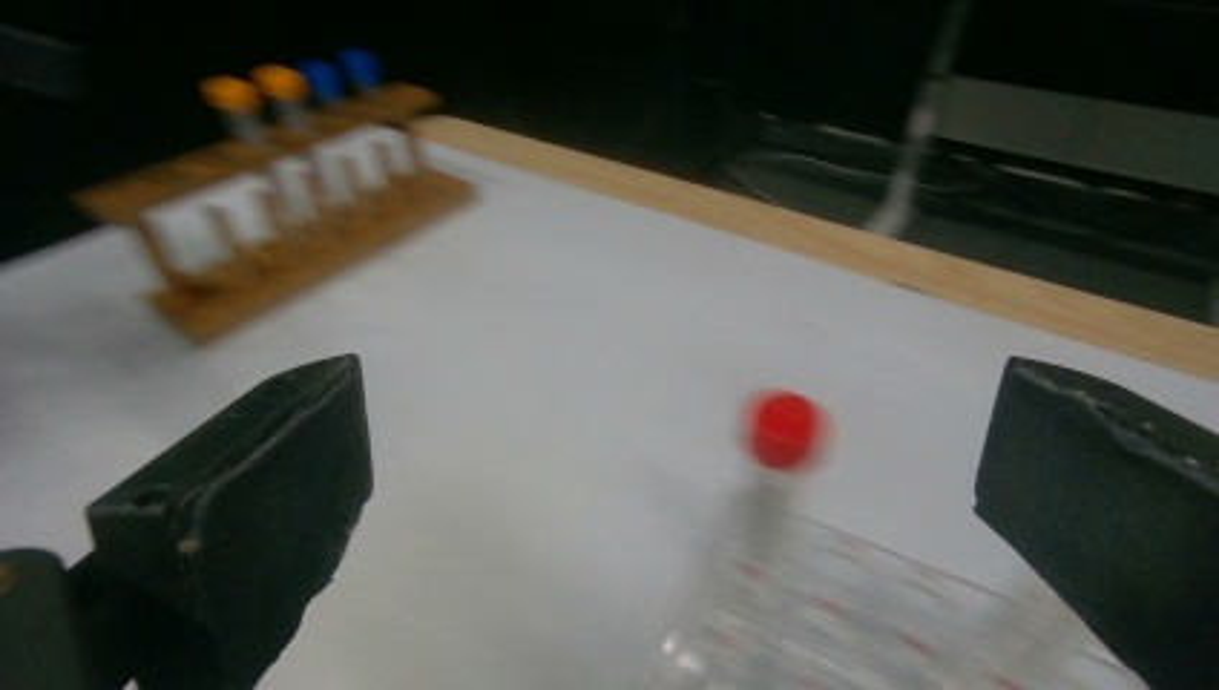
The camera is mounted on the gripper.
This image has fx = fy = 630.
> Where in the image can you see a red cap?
786,429
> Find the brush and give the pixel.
No brush in view
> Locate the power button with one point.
Can't see any power button
